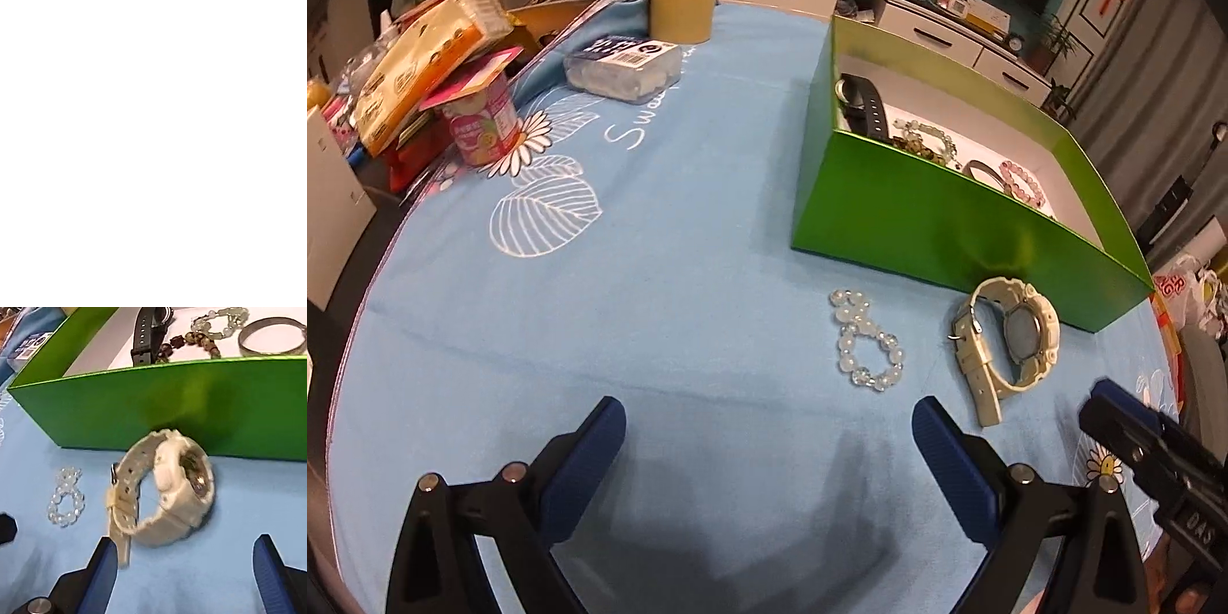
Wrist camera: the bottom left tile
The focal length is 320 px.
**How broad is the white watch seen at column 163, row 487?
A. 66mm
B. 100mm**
A. 66mm

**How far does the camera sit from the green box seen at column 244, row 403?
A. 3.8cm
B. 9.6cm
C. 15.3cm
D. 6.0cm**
C. 15.3cm

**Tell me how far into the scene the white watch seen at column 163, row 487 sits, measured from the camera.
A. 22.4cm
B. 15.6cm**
B. 15.6cm

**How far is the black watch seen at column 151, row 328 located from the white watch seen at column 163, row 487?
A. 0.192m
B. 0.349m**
A. 0.192m

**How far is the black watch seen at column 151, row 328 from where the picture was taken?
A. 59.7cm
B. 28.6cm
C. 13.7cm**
B. 28.6cm

